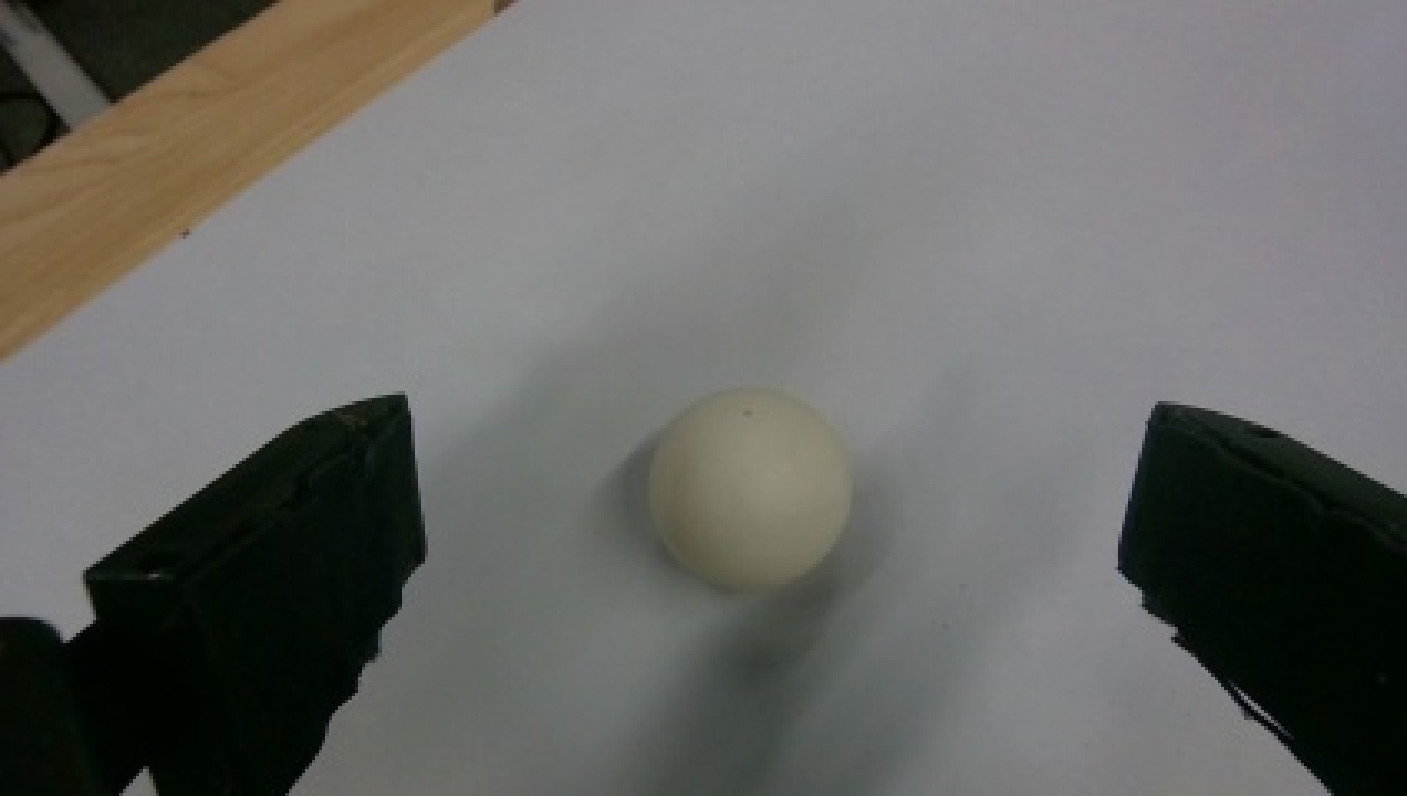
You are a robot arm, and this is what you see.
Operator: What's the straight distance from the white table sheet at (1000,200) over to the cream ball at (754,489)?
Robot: About 12.0 centimetres apart.
